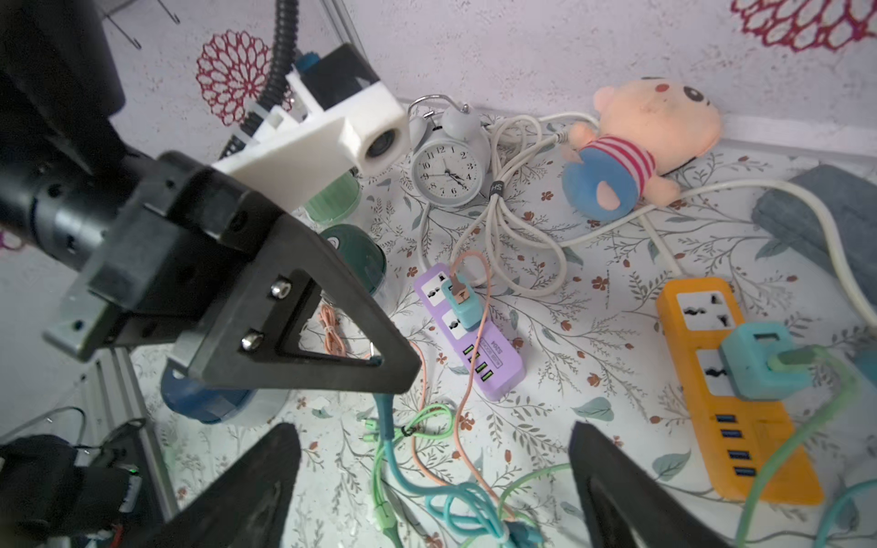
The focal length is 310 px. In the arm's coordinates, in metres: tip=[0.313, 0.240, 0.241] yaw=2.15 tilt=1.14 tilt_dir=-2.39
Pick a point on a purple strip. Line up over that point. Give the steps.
Purple strip: pixel (494, 365)
Spot straight below the gripper: (525, 492)
Gap right in the picture: about -0.010 m
Gap up in the picture: about 0.095 m
Picture right, in the arm's axes = (cos(yaw), sin(yaw)) = (cos(2.15), sin(2.15)) = (-0.547, 0.837)
Picture up, in the arm's axes = (-sin(yaw), cos(yaw)) = (-0.837, -0.547)
Move = gap right * picture right + gap up * picture up = -0.010 * (-0.547, 0.837) + 0.095 * (-0.837, -0.547) = (-0.074, -0.060) m
Target = tip + move = (0.313, 0.240) + (-0.074, -0.060) = (0.239, 0.180) m
Distance to move = sqrt((-0.074)^2 + (-0.060)^2) = 0.095 m
Lined up already (within 0.02 m)? 0.095 >= 0.02, so no
